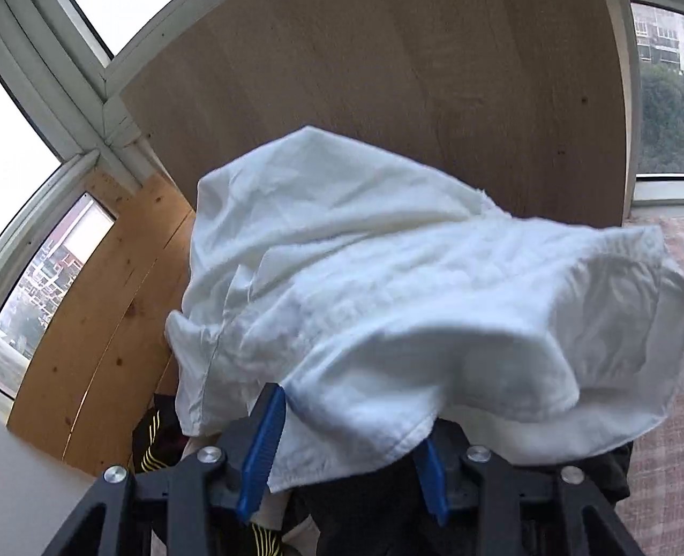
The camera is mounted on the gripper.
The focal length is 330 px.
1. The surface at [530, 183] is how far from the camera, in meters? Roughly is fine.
0.35 meters
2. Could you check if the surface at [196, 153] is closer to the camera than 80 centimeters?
Yes
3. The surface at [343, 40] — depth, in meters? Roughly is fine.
0.29 meters
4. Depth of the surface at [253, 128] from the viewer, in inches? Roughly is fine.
15 inches
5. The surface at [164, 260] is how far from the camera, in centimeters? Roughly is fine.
50 centimeters
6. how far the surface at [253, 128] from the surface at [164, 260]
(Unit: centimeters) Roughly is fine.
28 centimeters
